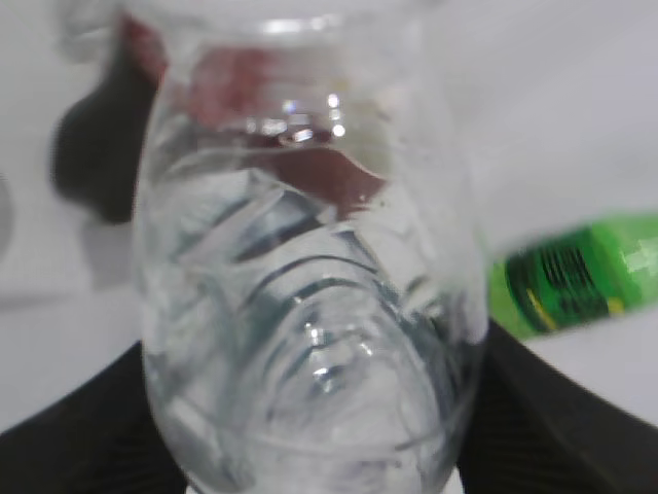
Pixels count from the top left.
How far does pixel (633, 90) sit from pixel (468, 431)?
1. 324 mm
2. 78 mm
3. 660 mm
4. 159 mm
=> 1. 324 mm
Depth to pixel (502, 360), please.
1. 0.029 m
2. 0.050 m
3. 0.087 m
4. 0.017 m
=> 3. 0.087 m
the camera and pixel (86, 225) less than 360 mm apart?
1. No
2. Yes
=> 2. Yes
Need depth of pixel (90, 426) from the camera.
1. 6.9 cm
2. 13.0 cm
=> 1. 6.9 cm
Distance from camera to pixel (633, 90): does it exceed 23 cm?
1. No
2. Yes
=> 2. Yes
